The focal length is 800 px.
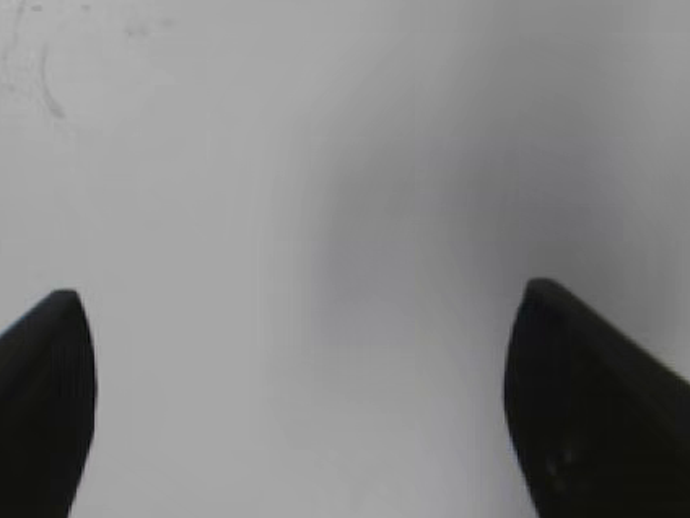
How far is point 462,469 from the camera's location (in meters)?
0.356

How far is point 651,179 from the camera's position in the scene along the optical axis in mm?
325

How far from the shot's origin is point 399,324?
33.3 cm

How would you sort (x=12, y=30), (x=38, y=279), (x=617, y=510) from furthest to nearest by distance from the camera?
(x=38, y=279) > (x=12, y=30) > (x=617, y=510)

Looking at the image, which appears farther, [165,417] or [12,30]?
[165,417]

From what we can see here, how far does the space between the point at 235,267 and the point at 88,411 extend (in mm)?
201

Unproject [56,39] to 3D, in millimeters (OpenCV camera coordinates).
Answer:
(-105, -80, 282)

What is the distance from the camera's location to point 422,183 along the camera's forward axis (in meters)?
0.315

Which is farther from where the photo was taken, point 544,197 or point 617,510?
point 544,197

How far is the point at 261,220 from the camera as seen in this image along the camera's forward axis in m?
0.313

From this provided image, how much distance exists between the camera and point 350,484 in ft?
1.157

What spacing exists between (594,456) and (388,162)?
0.727ft

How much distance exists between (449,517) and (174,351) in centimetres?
14.1

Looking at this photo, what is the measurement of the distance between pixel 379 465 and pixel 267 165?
139mm

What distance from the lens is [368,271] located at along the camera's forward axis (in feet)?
1.063

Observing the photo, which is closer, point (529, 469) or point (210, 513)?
point (529, 469)

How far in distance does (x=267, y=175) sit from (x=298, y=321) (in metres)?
0.062

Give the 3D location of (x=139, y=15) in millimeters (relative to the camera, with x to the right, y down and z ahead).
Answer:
(-75, -89, 283)

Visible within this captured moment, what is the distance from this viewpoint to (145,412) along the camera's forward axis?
0.332m

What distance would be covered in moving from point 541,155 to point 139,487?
0.214 meters

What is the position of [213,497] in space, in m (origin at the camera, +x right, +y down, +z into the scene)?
(-0.056, 0.100, 0.347)

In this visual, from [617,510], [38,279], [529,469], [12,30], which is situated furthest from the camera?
[38,279]

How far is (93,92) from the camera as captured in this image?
0.290 metres
